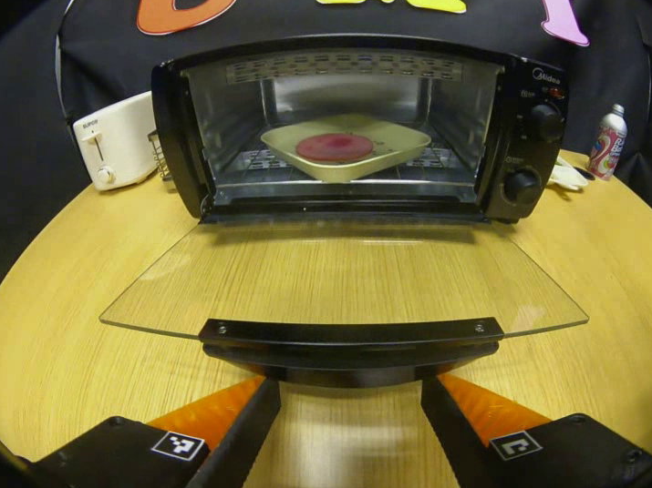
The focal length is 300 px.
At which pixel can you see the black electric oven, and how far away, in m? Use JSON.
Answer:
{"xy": [535, 150], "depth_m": 0.179}

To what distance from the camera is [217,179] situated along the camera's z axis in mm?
253

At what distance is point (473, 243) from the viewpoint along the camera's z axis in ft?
0.79

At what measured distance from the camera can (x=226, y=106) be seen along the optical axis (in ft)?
0.83

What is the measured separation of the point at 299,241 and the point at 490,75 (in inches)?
9.15

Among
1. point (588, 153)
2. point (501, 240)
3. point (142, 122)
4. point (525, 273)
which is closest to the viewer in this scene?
point (525, 273)

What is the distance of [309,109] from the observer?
389 mm

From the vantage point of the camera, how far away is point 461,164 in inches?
9.95

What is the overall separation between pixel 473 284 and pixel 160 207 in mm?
361

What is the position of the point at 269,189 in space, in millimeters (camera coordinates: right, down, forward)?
(-50, -54, 250)

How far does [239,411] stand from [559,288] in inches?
10.16

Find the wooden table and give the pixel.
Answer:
(47,323)

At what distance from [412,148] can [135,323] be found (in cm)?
29.7

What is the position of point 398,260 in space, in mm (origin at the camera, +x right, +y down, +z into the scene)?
(58, 15, 231)

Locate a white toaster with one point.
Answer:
(113, 141)

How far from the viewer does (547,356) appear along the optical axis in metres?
0.14

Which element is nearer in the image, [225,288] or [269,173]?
[225,288]

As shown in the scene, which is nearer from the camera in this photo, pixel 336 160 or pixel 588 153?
pixel 336 160

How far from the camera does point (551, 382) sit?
129 mm

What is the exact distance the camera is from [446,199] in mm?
238

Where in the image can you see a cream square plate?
[403,146]

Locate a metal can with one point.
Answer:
(607, 142)
